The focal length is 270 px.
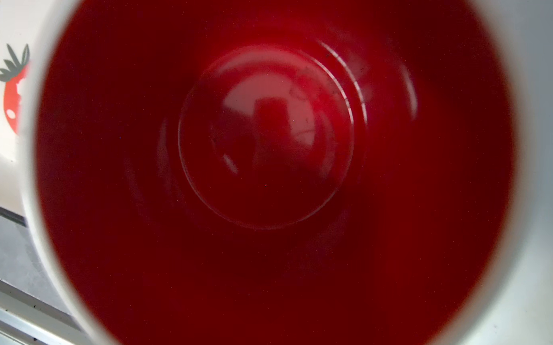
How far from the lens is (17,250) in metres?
0.155

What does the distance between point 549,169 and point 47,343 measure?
12.15 inches

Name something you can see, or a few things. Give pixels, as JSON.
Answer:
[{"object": "red-lined mug", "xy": [272, 160]}]

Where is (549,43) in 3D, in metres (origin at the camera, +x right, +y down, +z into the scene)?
(0.117, -0.053, 0.135)

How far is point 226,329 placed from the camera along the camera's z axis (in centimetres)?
7.8

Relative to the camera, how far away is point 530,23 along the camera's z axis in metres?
0.133

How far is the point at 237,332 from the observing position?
0.077m

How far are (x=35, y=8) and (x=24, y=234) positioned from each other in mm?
129

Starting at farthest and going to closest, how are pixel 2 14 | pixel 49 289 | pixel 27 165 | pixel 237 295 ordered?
pixel 49 289 > pixel 2 14 > pixel 237 295 > pixel 27 165

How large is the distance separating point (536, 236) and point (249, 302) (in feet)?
0.486

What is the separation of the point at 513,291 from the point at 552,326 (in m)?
0.020

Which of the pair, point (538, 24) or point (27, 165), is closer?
point (27, 165)

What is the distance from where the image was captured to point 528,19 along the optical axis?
0.133 metres

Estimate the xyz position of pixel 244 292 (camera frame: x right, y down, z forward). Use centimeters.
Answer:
(-1.1, 3.7, 9.1)

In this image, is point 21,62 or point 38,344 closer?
point 21,62

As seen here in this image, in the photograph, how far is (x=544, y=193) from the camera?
149 mm

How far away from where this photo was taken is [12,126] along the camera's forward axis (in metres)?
0.134

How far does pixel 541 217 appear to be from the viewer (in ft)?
0.494
